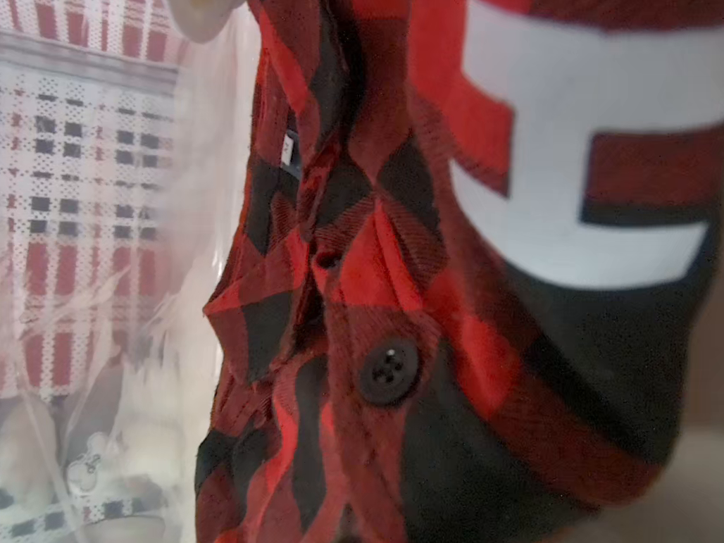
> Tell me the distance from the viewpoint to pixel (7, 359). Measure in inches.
25.6 inches.
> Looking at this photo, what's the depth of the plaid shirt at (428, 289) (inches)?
3.7 inches.
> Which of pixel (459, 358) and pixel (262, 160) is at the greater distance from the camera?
Pixel (262, 160).
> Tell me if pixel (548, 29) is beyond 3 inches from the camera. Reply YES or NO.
NO.
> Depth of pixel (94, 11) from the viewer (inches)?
25.6 inches.
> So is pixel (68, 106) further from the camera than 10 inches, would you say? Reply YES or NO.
YES.
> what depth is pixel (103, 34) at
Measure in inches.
27.2 inches.
